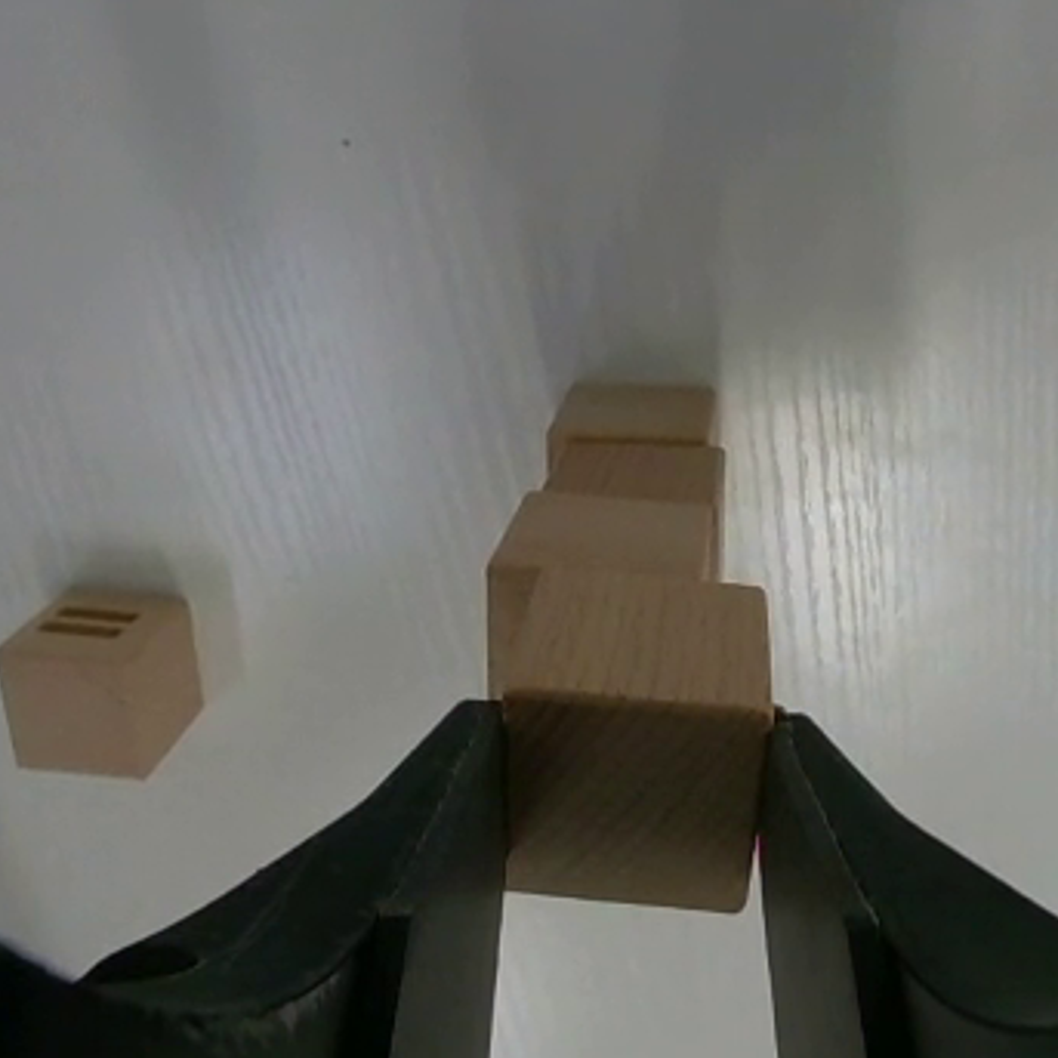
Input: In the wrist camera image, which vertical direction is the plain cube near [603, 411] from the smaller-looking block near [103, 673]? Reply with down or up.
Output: up
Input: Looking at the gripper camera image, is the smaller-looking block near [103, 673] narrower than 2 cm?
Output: no
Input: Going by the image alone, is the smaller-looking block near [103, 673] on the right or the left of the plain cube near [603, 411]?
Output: left
